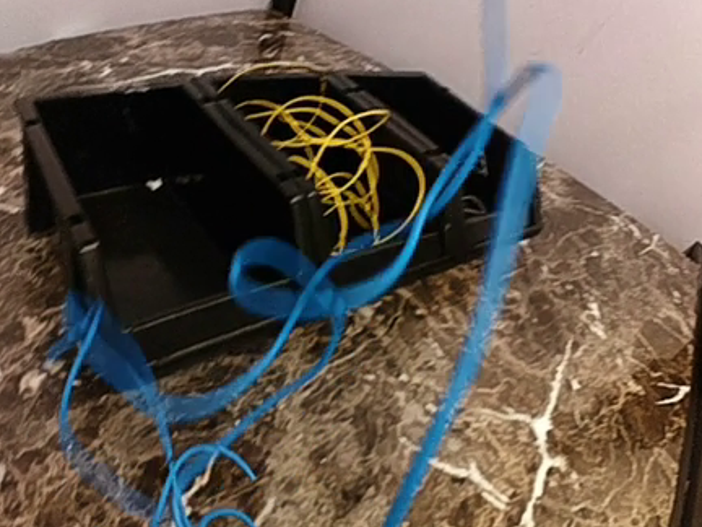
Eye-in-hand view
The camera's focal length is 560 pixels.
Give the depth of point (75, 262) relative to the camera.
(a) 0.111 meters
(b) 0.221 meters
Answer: b
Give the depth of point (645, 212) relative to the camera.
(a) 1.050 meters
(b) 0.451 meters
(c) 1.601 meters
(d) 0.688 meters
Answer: d
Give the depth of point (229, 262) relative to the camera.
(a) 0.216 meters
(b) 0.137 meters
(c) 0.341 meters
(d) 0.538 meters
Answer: c
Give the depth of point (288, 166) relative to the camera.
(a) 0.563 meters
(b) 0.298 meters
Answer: b
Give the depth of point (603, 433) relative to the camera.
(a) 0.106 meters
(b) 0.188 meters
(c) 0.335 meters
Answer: c
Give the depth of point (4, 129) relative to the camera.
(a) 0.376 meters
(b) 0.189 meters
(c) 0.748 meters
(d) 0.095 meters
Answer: a
